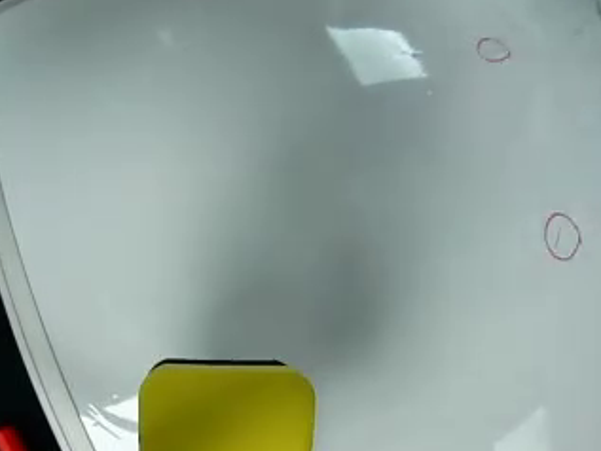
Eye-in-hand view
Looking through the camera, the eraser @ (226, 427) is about 8.5 centimetres away.
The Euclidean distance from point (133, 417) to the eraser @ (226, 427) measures 11.3 centimetres.
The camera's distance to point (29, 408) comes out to 15.5 centimetres.
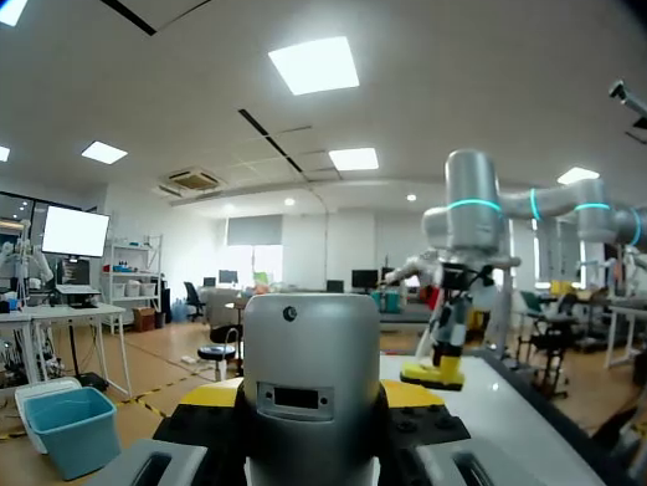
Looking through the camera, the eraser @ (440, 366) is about 34.2 centimetres away.
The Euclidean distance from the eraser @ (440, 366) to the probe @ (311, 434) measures 35.5 centimetres.
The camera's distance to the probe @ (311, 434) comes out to 6.5 centimetres.
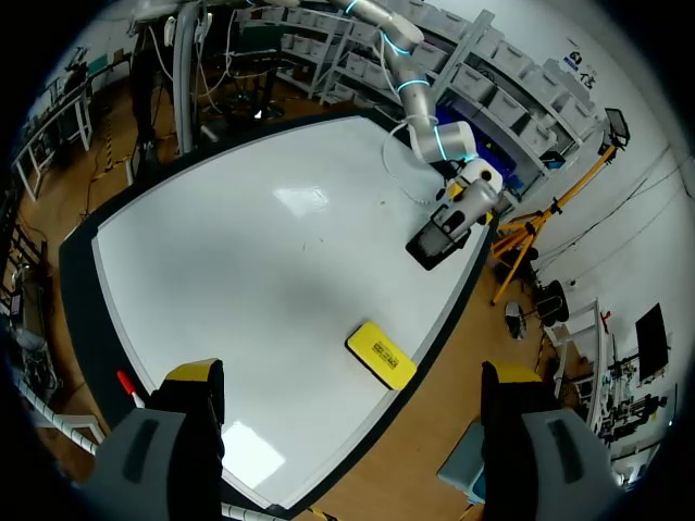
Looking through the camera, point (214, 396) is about 6.6 centimetres away.
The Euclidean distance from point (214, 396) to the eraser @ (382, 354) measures 27.0 centimetres.
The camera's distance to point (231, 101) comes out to 191.0 centimetres.
